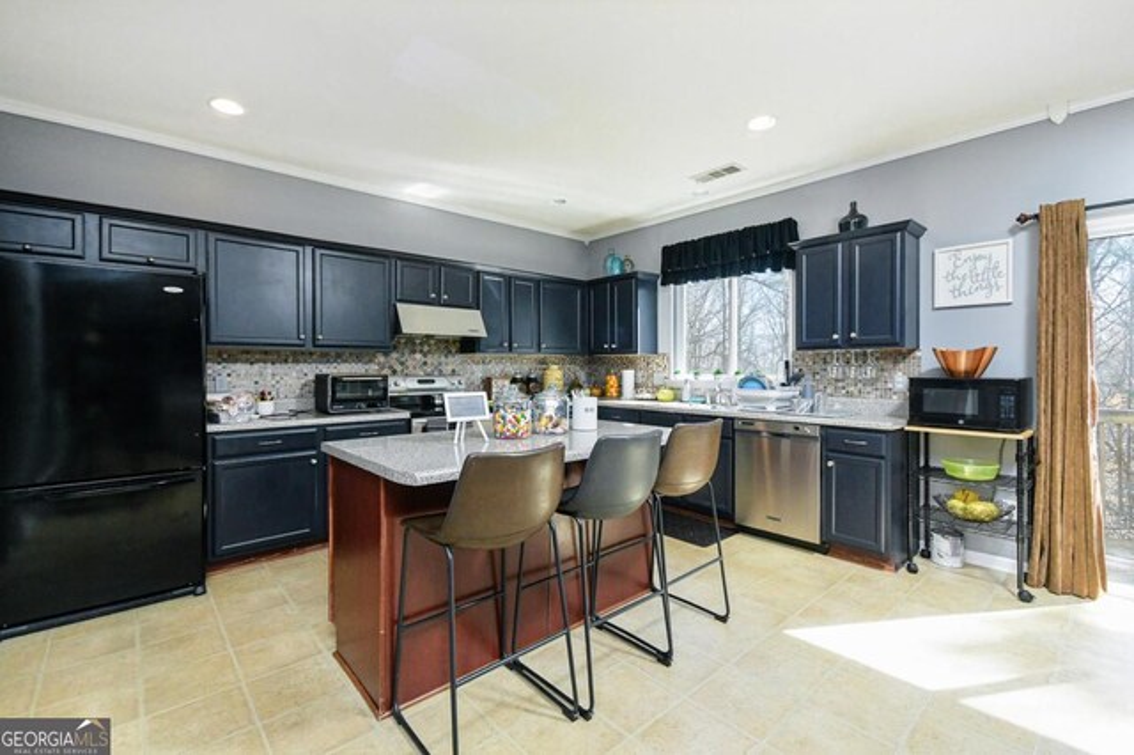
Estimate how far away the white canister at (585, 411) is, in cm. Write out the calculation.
Endpoints: (584, 394), (584, 432)
True span ≈ 19.0 cm
Span in the image = 432 - 394 = 38 px
Focal length ≈ 540 px
Distance = focal length · true span / span in the image = 540 · 19.0 / 38 = 270.0 cm
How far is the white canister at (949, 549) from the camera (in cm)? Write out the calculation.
Endpoints: (946, 531), (946, 567)
True span ≈ 22.8 cm
Span in the image = 567 - 531 = 36 px
Distance = focal length · true span / span in the image = 540 · 22.8 / 36 = 342.0 cm
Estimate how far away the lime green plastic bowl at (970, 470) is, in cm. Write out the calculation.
Endpoints: (941, 467), (1000, 470)
True span ≈ 34.8 cm
Span in the image = √((1000 - 941)² + (470 - 467)²) = 59 px
Distance = focal length · true span / span in the image = 540 · 34.8 / 59 = 318.5 cm
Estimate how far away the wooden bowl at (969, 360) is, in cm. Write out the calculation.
Endpoints: (933, 353), (997, 351)
True span ≈ 39.3 cm
Span in the image = √((997 - 933)² + (353 - 351)²) = 64 px
Distance = focal length · true span / span in the image = 540 · 39.3 / 64 = 331.6 cm
